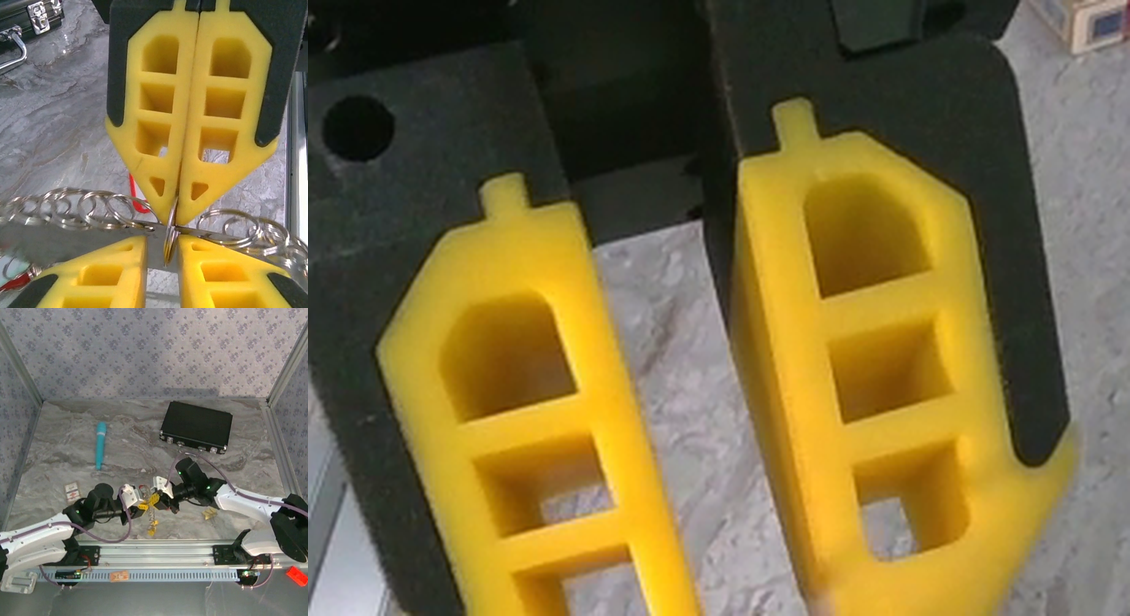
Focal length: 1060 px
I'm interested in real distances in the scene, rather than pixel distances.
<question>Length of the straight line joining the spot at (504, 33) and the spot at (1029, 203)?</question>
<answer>2.0 in</answer>
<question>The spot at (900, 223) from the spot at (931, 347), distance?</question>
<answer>0.5 in</answer>
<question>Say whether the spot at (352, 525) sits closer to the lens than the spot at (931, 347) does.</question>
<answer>no</answer>
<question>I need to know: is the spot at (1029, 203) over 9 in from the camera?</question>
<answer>no</answer>
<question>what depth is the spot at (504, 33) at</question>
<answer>4.1 in</answer>
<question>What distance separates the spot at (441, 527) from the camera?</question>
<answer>3.6 in</answer>
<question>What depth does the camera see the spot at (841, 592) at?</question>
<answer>3.8 in</answer>
